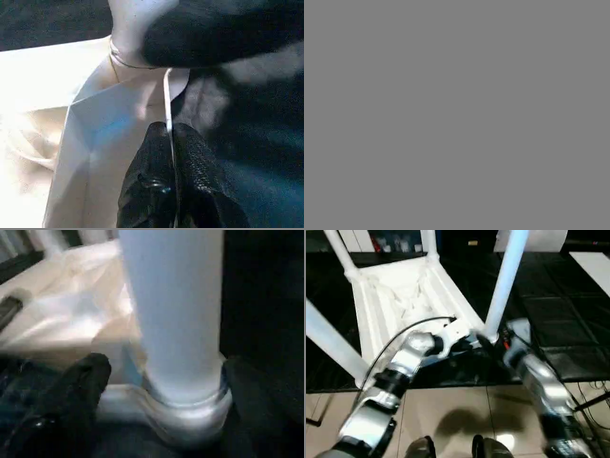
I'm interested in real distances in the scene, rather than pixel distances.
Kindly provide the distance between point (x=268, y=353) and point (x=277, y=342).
1.9 cm
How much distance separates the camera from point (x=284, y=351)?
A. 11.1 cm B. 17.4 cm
B
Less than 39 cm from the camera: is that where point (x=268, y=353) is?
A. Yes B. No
A
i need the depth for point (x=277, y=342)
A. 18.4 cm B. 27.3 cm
A
